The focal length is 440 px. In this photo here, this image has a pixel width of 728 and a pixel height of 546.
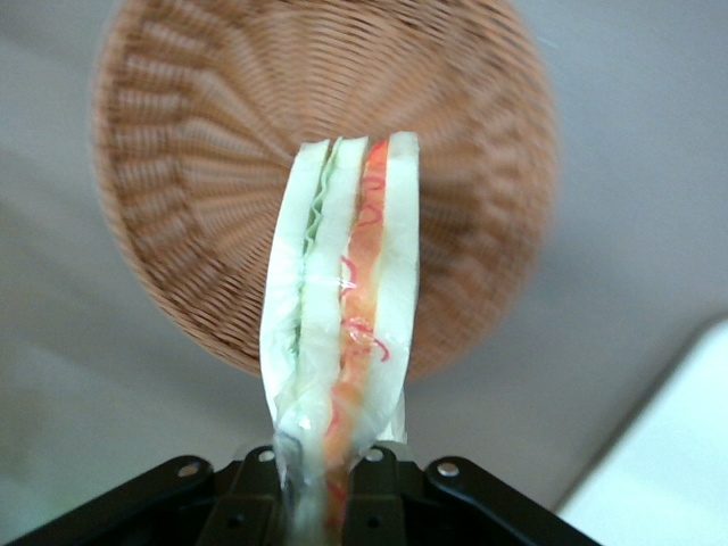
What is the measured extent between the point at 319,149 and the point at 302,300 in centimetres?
6.2

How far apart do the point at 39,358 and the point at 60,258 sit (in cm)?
12.2

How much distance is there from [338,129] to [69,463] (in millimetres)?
474

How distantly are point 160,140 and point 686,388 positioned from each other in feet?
1.37

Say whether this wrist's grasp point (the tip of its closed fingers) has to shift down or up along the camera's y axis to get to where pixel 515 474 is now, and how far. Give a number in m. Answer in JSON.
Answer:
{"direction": "down", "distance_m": 0.115}

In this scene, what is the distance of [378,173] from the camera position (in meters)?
0.15

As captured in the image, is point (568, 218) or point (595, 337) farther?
point (595, 337)

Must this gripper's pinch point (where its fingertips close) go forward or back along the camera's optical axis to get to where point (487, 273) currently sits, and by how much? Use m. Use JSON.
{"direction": "forward", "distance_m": 0.113}

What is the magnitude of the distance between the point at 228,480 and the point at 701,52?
0.32m

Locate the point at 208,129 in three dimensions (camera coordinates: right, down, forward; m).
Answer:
(-0.113, -0.107, 0.312)

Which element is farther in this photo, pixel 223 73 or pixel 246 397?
pixel 246 397

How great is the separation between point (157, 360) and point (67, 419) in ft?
0.49

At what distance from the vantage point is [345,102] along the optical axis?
288 millimetres

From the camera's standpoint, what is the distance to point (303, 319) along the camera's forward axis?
12.8 centimetres

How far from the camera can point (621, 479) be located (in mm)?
354

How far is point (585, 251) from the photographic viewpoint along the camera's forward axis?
302mm

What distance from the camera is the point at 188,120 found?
12.26 inches

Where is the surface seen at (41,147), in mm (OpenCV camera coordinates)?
(-265, -107, 357)

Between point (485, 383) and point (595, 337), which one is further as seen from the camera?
point (485, 383)

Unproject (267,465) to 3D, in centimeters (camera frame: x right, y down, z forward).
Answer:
(-2.5, 4.8, 11.2)

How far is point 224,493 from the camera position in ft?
0.34

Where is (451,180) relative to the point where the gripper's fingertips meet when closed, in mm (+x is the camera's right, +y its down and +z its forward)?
(67, -117, 127)

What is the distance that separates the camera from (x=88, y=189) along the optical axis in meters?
0.36

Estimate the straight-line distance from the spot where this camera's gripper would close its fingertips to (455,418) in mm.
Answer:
230

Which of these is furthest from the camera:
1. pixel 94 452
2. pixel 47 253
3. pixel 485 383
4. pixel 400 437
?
pixel 94 452

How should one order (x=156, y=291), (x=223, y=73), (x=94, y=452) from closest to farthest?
(x=223, y=73), (x=156, y=291), (x=94, y=452)

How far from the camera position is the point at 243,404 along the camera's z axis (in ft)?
1.34
